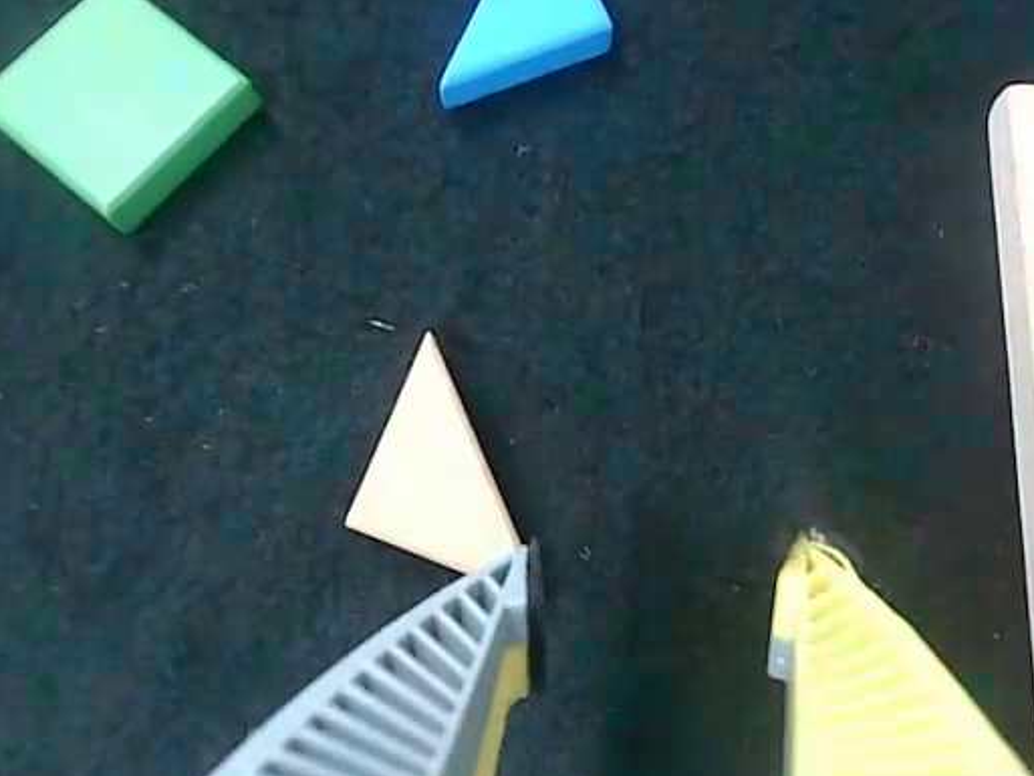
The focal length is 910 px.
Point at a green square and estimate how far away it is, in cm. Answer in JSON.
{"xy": [115, 99], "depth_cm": 16.1}
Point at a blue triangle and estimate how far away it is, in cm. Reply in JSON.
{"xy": [541, 23], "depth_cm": 16.9}
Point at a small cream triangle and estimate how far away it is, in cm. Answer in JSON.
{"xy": [426, 498], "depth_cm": 14.7}
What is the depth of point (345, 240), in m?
0.165
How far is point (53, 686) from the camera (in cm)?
14.8
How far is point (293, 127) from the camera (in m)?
0.170
